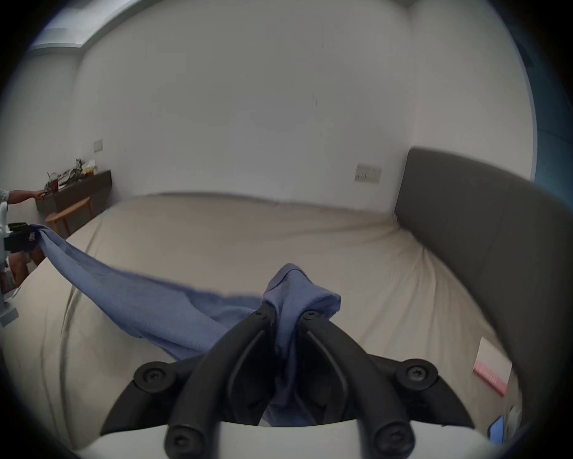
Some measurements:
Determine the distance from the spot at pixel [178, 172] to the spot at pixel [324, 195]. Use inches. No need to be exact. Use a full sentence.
The distance separating the spot at pixel [178, 172] and the spot at pixel [324, 195] is roughly 39 in.
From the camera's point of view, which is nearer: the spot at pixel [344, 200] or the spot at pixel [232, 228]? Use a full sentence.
From the camera's viewpoint, the closer of the spot at pixel [344, 200] and the spot at pixel [232, 228] is the spot at pixel [232, 228].
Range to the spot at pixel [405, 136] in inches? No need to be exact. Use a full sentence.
From the lens, the spot at pixel [405, 136] is about 34 in away.
